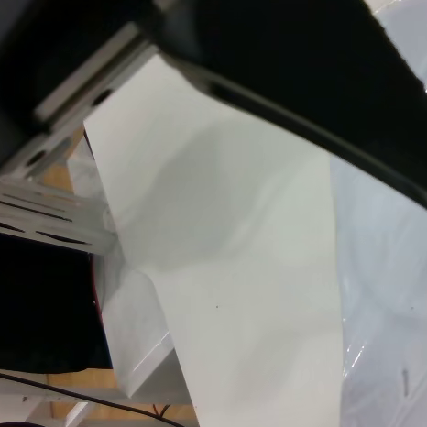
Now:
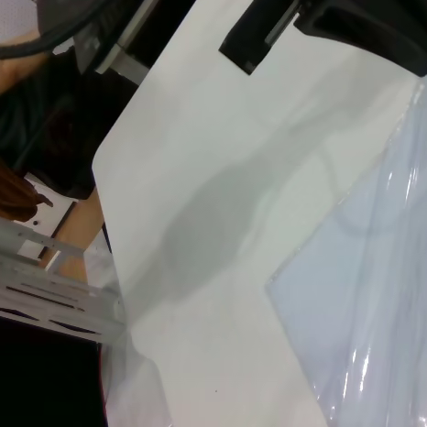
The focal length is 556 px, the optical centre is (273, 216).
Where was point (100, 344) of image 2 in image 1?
[91, 255]
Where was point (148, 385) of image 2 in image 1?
[143, 294]
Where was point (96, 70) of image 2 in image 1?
out of view
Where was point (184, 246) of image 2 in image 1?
[173, 152]
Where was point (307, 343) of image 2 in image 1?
[315, 257]
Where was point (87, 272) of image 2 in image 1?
[72, 182]
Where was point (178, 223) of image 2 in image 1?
[165, 127]
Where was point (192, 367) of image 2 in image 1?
[189, 283]
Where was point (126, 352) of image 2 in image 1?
[119, 262]
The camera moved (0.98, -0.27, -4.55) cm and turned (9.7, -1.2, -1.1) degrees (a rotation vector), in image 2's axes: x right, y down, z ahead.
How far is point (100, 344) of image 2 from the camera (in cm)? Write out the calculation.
In image 1: (91, 255)
Lens distortion: small
Without the rotation = (91, 255) rotated by (-9.7, 1.2, 1.1) degrees = (98, 348)
Parallax in y = 348 − 344 = 4 px, too small to triangulate
Depth by eye ≈ 129.0 cm
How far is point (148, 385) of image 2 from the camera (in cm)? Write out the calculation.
In image 1: (143, 294)
Lens distortion: small
Without the rotation = (143, 294) rotated by (-9.7, 1.2, 1.1) degrees = (148, 390)
Parallax in y = 390 − 385 = 5 px, too small to triangulate
Depth by eye ≈ 109.9 cm
